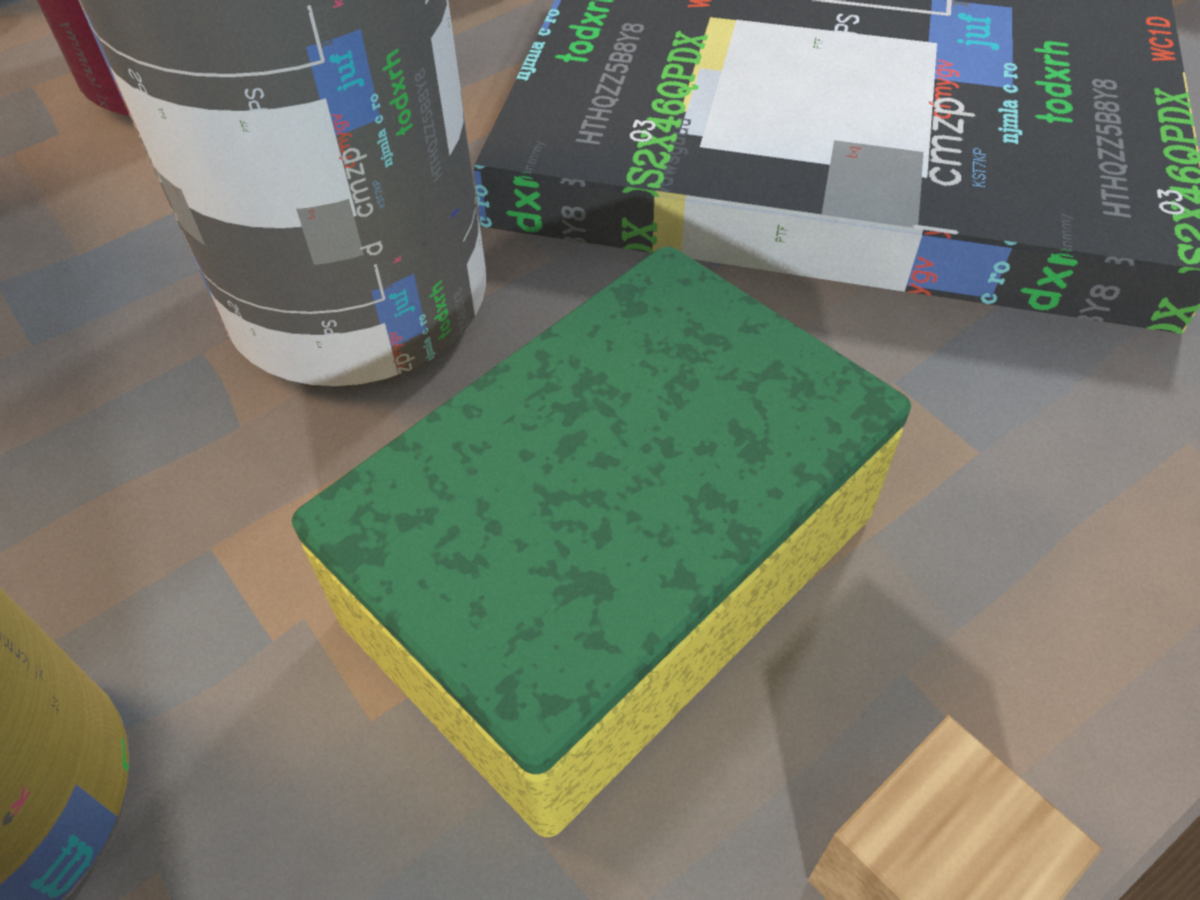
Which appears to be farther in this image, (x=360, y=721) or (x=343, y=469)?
(x=343, y=469)

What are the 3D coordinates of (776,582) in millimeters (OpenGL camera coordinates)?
(32, -24, -185)

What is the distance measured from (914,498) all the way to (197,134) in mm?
158

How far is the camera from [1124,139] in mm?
260

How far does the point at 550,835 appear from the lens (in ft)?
0.571

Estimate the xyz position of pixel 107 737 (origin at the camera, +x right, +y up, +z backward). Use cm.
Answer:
(-8.4, -4.9, -17.3)

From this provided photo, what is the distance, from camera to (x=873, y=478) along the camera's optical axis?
0.194 m

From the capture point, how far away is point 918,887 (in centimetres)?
14.5

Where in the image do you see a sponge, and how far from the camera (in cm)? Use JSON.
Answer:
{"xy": [602, 525], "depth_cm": 16.9}

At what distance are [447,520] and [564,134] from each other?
13.3 cm

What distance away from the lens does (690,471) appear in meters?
0.176

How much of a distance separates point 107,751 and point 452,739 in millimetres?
58

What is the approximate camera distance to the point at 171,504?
0.220 meters

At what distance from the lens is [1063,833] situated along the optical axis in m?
0.149

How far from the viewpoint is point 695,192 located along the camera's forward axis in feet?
0.818

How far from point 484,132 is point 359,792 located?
19.2 centimetres

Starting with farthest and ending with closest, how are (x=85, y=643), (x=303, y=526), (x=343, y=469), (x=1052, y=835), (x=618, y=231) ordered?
(x=618, y=231) → (x=343, y=469) → (x=85, y=643) → (x=303, y=526) → (x=1052, y=835)

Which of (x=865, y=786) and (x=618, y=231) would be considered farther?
(x=618, y=231)
